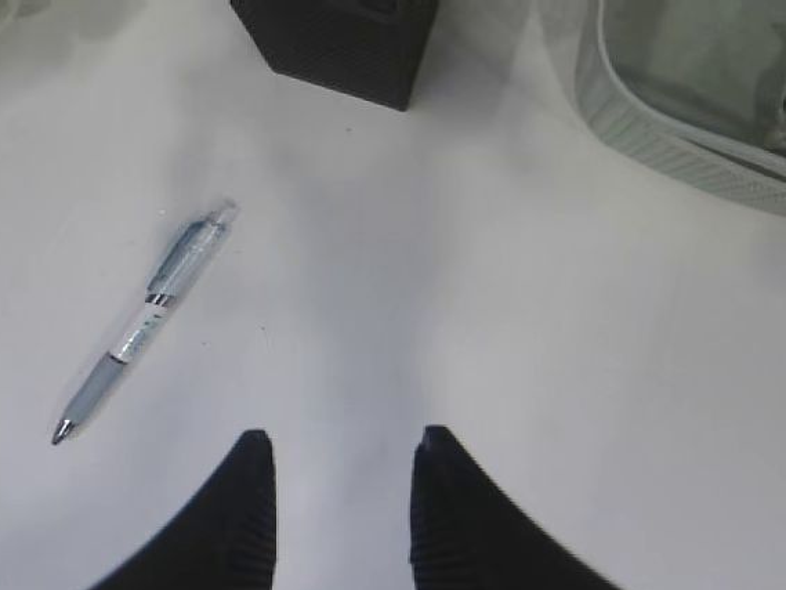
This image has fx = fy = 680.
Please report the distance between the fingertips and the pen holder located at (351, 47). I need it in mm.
196
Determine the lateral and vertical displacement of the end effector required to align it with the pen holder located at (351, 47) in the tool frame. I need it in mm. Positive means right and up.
8, 54
